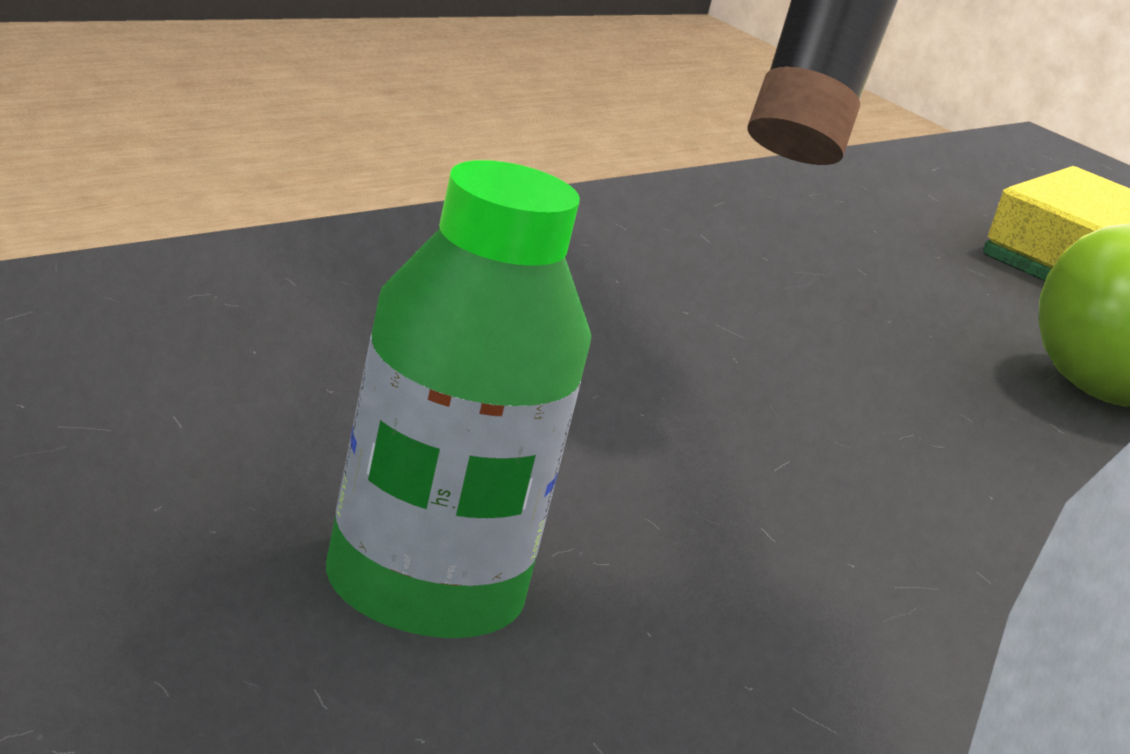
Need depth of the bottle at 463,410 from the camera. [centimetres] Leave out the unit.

43.0

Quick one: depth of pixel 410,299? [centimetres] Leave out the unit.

43.2

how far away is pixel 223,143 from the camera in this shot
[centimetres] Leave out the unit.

278.3

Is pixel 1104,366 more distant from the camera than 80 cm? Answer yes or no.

no

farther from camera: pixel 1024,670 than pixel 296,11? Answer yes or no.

no

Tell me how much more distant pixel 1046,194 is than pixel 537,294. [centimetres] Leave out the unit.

37.0

